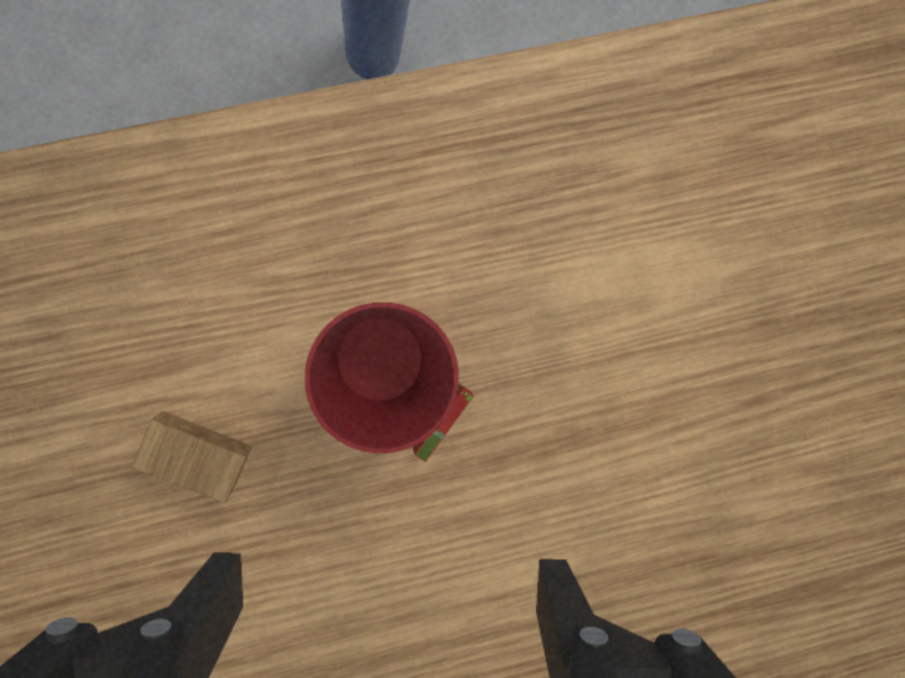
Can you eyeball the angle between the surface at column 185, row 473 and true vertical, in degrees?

90 deg

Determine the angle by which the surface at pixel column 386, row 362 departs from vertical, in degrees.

90 deg

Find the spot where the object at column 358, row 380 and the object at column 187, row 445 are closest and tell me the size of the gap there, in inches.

2.7 inches

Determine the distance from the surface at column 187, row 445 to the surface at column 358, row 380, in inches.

4.7 inches

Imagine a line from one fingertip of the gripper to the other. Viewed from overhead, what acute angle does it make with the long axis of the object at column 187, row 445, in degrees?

23 deg

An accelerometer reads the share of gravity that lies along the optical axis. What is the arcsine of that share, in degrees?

80 deg

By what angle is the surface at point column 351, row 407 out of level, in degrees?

80 deg

